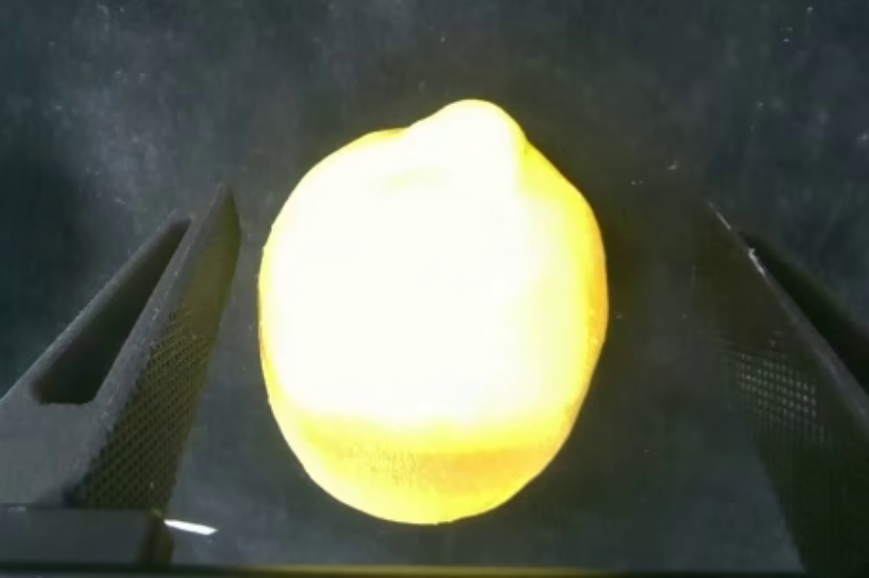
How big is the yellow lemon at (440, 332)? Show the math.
Physical span ≈ 6.6 cm
Edge pixels: (368, 134), (501, 501)
Apparent span = √((501 − 368)² + (501 − 134)²) = 390 px
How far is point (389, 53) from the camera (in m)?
0.13
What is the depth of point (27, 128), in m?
0.14
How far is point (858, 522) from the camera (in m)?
0.07
